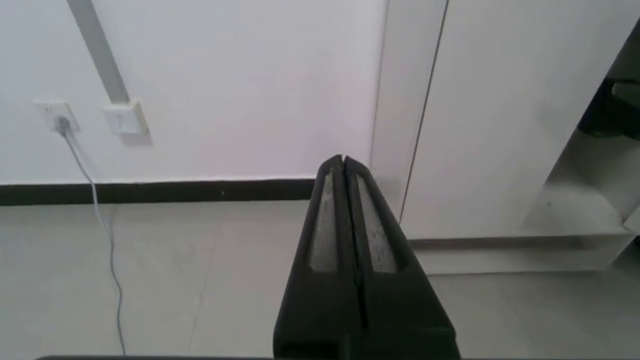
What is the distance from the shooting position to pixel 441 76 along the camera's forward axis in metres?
0.423

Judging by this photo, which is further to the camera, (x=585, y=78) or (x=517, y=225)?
(x=517, y=225)

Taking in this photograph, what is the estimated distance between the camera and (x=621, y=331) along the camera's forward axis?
0.661 meters

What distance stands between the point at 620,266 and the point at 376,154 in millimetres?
617

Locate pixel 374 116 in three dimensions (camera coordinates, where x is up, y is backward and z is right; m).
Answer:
(0.137, -0.733, 0.115)

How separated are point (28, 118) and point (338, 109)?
2.123 feet

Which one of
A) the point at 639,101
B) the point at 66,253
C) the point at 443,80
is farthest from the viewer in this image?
the point at 66,253

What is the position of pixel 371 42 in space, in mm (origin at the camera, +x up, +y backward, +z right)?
(259, -639, 95)

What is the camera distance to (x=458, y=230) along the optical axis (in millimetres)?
627

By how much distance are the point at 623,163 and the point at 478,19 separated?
513 millimetres

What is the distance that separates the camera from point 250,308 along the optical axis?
66.2 centimetres

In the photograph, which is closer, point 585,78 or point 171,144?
point 585,78

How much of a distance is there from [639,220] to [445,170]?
413mm

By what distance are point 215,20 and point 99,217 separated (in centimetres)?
54.4

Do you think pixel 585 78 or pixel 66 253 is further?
pixel 66 253

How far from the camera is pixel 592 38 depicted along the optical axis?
0.409 m

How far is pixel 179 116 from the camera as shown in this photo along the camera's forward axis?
2.312 ft

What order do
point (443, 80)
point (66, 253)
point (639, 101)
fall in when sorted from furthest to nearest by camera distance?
1. point (66, 253)
2. point (639, 101)
3. point (443, 80)

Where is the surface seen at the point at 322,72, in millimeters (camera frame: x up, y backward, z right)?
(212, -669, 3)

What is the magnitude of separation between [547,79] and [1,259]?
1.082 metres

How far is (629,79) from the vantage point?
0.623 m

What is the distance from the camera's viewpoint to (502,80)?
1.430ft

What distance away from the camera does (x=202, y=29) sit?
0.608m
